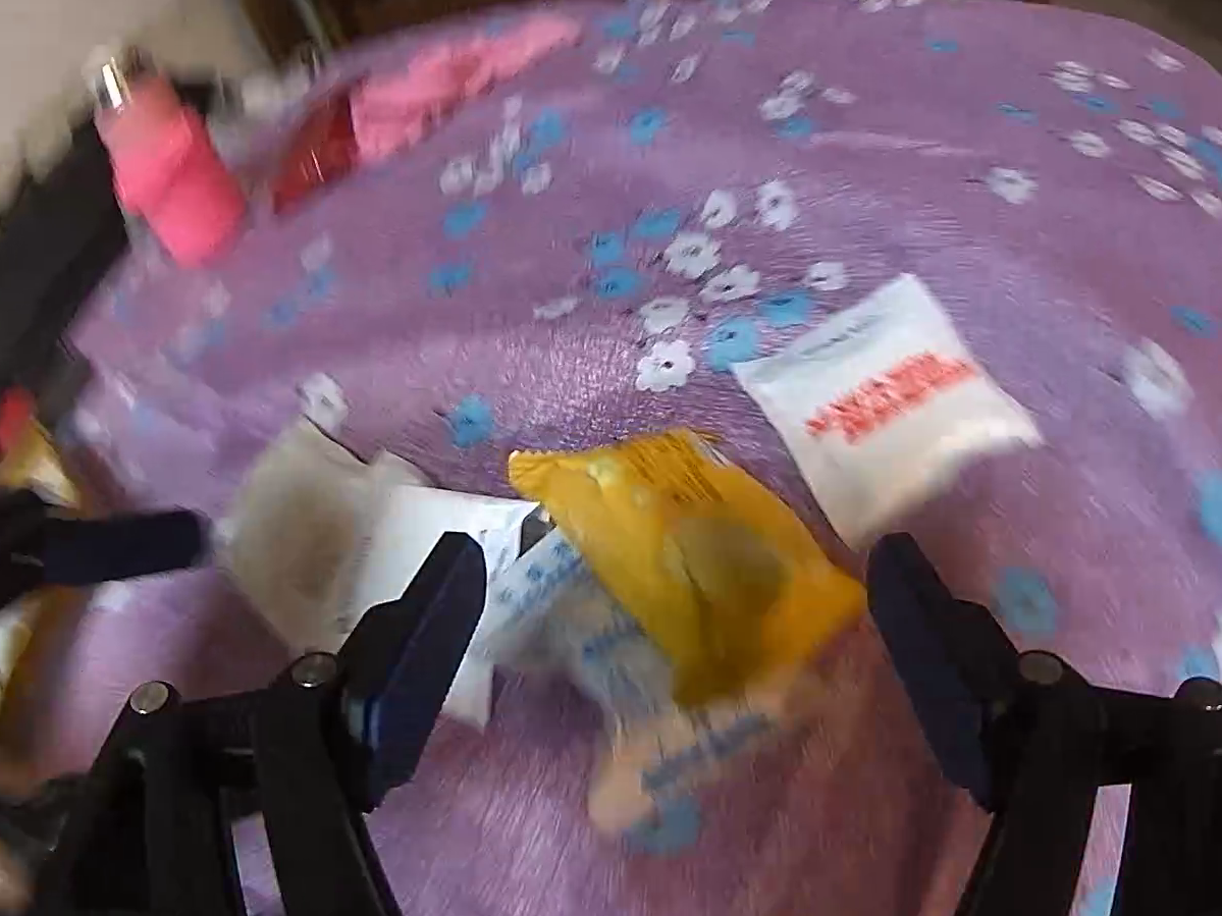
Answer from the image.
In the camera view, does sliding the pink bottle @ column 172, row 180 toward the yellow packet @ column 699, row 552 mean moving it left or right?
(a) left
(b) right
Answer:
b
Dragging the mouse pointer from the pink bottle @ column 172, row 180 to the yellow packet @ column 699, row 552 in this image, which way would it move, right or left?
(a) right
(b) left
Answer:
a
